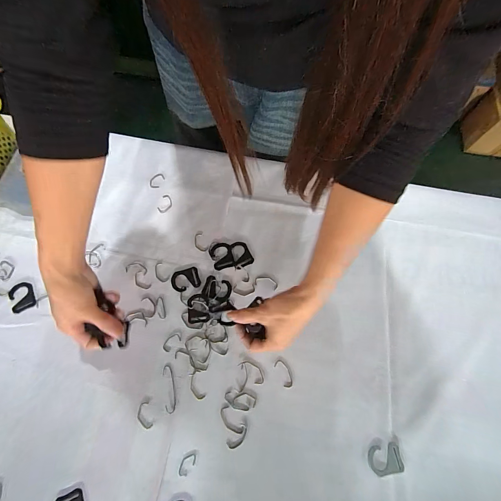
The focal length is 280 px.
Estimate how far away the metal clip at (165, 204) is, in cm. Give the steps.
Edges: (169, 195), (161, 213)
Actual size ≈ 3.5 cm
Size in pixels = √((169 - 161)² + (213 - 195)²) = 20 px
Depth = focal length · actual size / size in pixels = 280 · 3.5 / 20 = 49.0 cm
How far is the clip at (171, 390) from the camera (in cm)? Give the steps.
Edges: (168, 363), (171, 414)
Actual size ≈ 7.1 cm
Size in pixels = √((171 - 168)² + (414 - 363)²) = 51 px
Depth = focal length · actual size / size in pixels = 280 · 7.1 / 51 = 39.0 cm
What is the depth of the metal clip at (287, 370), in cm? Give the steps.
Edges: (278, 359), (291, 387)
Actual size ≈ 4.5 cm
Size in pixels = √((291 - 278)² + (387 - 359)²) = 31 px
Depth = focal length · actual size / size in pixels = 280 · 4.5 / 31 = 40.6 cm
